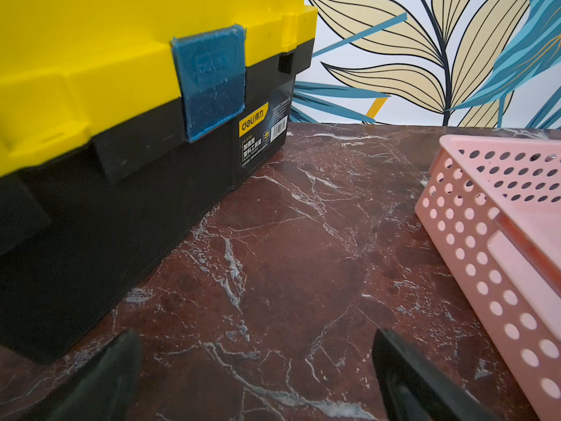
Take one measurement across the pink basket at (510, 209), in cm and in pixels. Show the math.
Actual size ≈ 18.4 cm
Edges: (511, 139), (511, 371)
Apparent size = 371 − 139 = 232 px
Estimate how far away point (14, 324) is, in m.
0.124
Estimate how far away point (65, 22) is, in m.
0.097
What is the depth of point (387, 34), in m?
0.375
